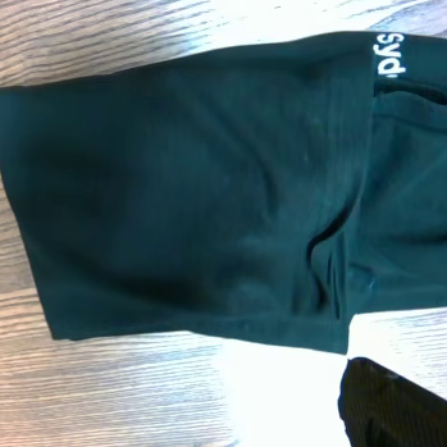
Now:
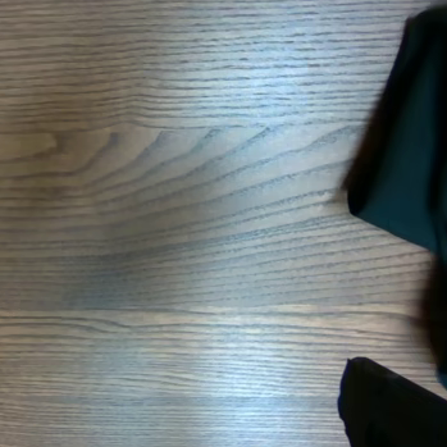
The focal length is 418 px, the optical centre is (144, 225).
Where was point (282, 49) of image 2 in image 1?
out of view
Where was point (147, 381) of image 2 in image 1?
[117, 343]
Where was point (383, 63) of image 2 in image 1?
out of view
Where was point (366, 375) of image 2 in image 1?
on the gripper
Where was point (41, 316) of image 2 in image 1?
[3, 299]
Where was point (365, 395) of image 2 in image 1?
on the gripper
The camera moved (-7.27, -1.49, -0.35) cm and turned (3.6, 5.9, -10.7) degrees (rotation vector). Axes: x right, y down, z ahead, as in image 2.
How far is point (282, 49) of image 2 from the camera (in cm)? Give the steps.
Same point in image 1: out of view, so can't triangulate
Estimated depth ≈ 24.3 cm
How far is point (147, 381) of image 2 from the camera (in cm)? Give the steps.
Same point in image 1: (117, 343)
Lens distortion: small
With the camera's turn undone = (117, 343) rotated by (-3.6, -5.9, 10.7) degrees = (48, 362)
Shift in x = 48 - 147 = -99 px
Pixels from centre = 48 - 144 = -96 px
Depth = (focal length × move right - pixels from centre × move ahead) / shift = (418 × (-7.27) - (-96) × (-0.35)) / (-99) = (-3038.86 - 33.6) / (-99) = -3072.46 / (-99) = 31.0 cm
